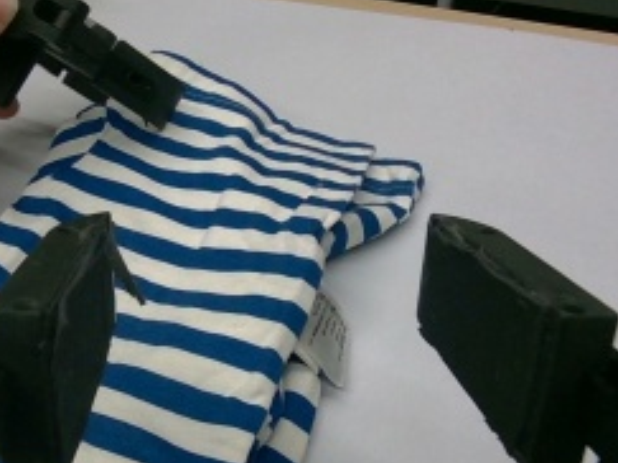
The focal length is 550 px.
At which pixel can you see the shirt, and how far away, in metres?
(217, 245), 0.203 metres

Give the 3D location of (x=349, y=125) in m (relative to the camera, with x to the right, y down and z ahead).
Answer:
(0.022, -0.059, 0.315)

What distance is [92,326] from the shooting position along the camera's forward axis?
0.270 ft

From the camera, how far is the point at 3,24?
0.626 ft

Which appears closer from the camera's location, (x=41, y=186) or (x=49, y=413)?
(x=49, y=413)

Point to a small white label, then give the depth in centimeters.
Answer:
[326,339], 19.0 centimeters

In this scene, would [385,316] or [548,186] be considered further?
[548,186]

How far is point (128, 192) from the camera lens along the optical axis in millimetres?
225

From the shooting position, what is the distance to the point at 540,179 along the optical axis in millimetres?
287

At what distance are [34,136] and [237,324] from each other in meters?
0.196

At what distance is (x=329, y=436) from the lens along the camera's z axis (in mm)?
177

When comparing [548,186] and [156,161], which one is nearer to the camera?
[156,161]

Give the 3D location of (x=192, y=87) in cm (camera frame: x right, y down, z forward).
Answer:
(-5.9, -7.2, 27.2)

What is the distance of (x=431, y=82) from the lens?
1.172 ft

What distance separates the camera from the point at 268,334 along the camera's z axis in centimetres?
17.1

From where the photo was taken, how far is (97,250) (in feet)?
0.284

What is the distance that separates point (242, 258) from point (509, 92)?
0.756 feet

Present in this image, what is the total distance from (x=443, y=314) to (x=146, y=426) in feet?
0.306

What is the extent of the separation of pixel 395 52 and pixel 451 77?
47mm
